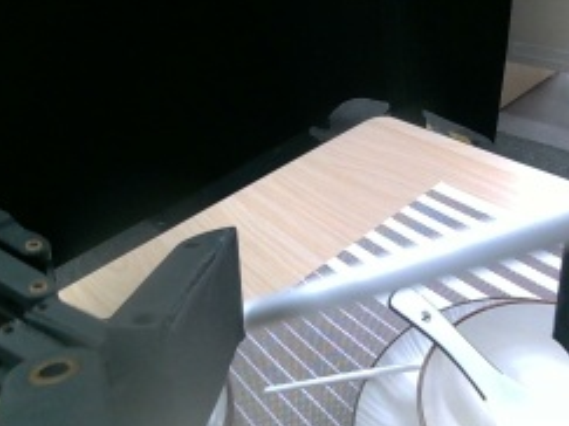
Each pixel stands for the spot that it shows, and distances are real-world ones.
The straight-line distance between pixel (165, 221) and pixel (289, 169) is 112.4 cm.
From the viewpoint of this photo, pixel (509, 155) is 162.7 cm away.
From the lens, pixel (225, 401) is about 29.8 cm away.
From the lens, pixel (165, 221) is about 163.1 cm away.
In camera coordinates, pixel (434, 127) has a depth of 173.8 cm.
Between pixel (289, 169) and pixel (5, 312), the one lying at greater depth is pixel (289, 169).
